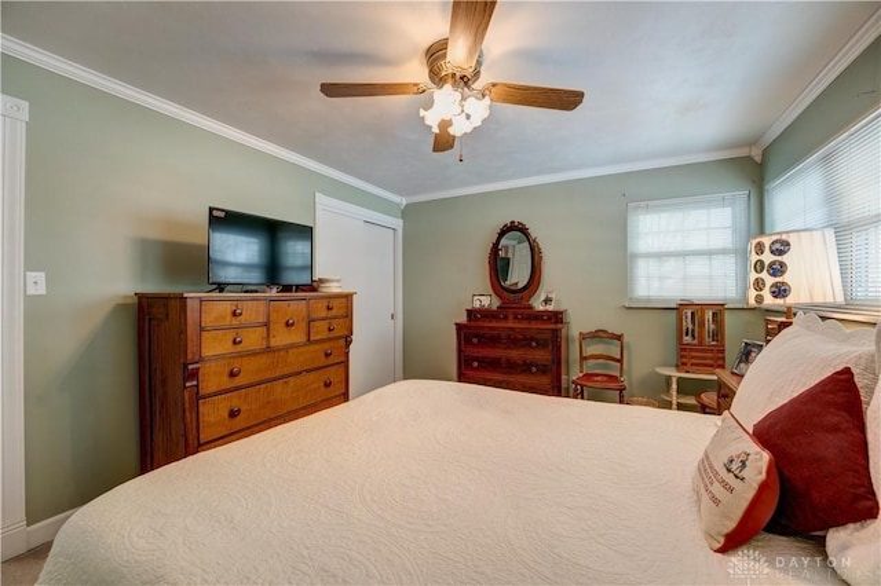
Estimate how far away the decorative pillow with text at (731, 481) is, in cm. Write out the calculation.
Edge pixels: (724, 413), (748, 542)
Actual span ~ 26.8 cm
Apparent span = sqrt((748 - 724)**2 + (542 - 413)**2) = 131 px
Focal length ~ 370 px
Distance from the camera = focal length * actual span / apparent span = 370 * 26.8 / 131 = 75.7 cm
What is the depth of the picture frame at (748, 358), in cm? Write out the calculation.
Edge pixels: (754, 340), (740, 375)
Actual span ~ 24.5 cm
Apparent span = sqrt((754 - 740)**2 + (375 - 340)**2) = 38 px
Distance from the camera = focal length * actual span / apparent span = 370 * 24.5 / 38 = 238.6 cm
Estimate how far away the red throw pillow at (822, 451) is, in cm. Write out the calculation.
Edge pixels: (803, 391), (824, 531)
Actual span ~ 29.2 cm
Apparent span = sqrt((824 - 803)**2 + (531 - 391)**2) = 142 px
Distance from the camera = focal length * actual span / apparent span = 370 * 29.2 / 142 = 76.1 cm
